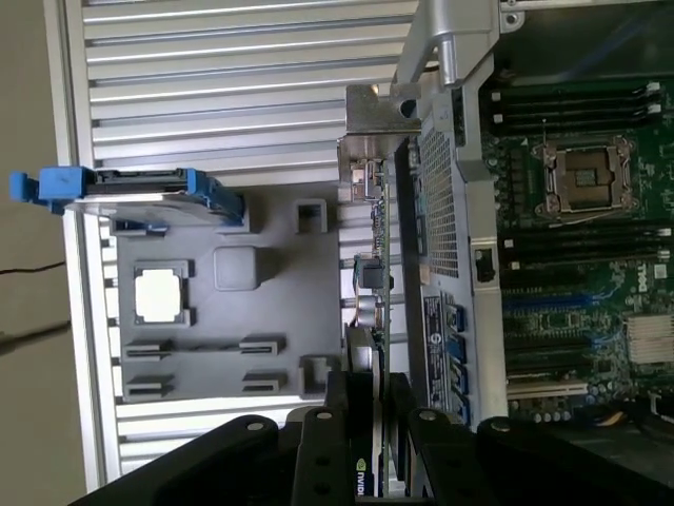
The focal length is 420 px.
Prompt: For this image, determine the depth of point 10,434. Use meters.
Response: 1.228m.

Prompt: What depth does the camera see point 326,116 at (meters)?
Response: 0.412m.

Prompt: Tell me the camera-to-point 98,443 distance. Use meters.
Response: 0.418m.

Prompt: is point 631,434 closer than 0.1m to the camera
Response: No.

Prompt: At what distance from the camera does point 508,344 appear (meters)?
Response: 0.395m.

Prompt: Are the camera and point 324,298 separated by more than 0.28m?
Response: Yes.

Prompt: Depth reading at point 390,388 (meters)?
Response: 0.155m.

